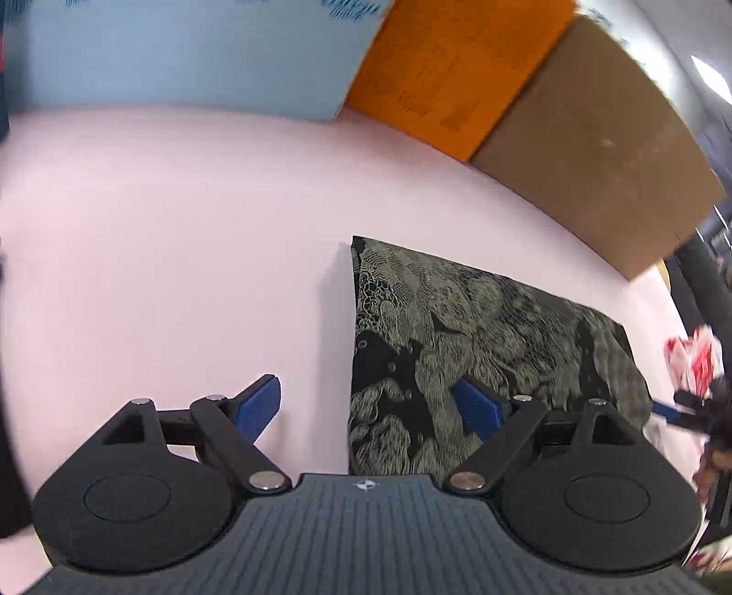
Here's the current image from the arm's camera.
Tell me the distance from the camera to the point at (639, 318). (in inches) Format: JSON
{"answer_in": 16.4}
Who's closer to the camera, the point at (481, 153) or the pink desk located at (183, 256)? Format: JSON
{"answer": "pink desk located at (183, 256)"}
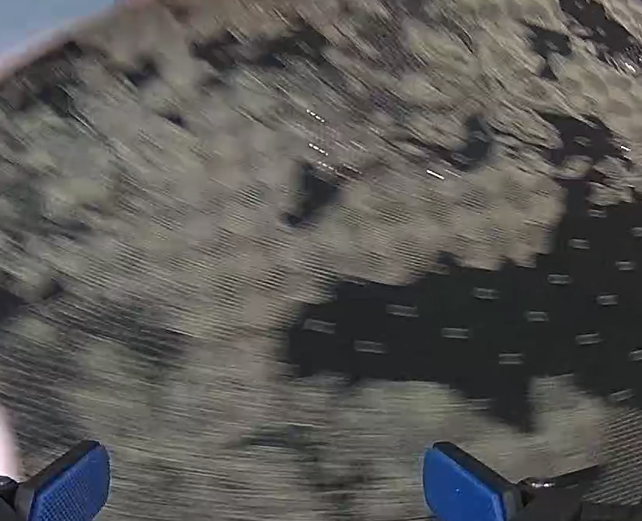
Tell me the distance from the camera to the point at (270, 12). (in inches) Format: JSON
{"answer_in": 13.1}
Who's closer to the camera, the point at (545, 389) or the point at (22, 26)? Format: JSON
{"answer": "point at (545, 389)"}
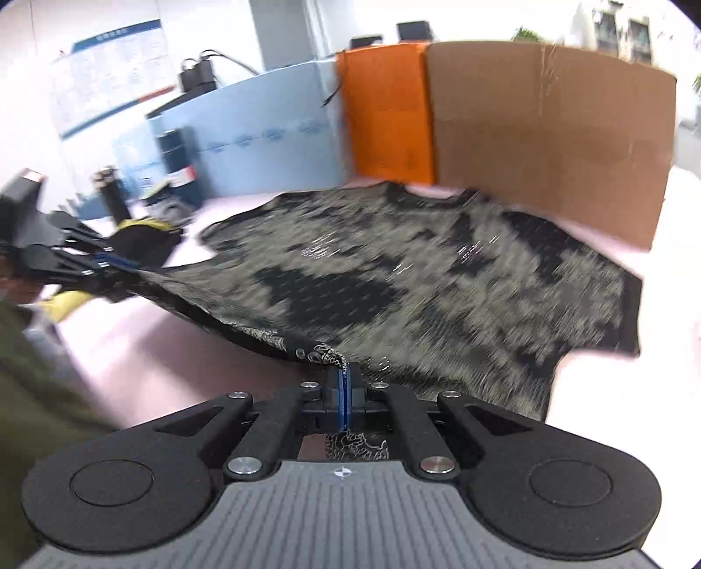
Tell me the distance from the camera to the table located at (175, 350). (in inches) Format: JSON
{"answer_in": 13.8}
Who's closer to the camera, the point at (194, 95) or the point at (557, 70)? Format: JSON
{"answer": "point at (557, 70)"}
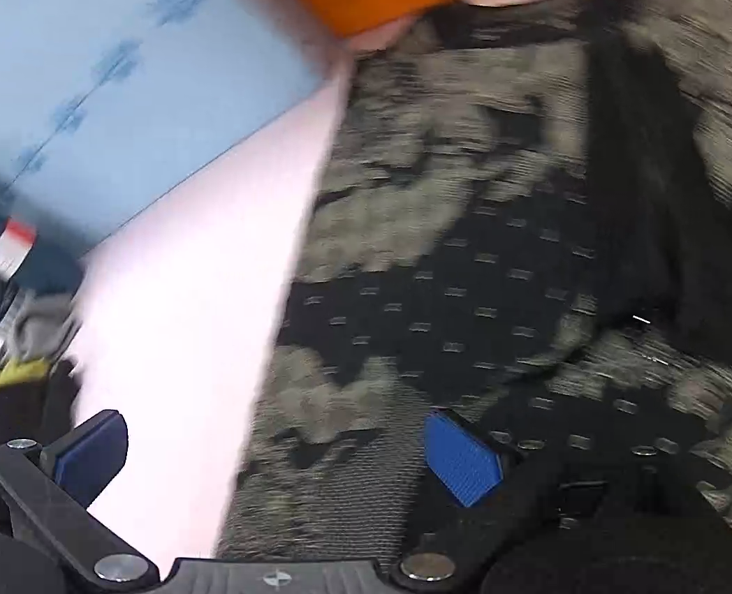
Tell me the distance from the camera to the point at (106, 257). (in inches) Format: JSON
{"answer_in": 21.6}
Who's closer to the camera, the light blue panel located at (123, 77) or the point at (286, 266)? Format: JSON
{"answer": "point at (286, 266)"}
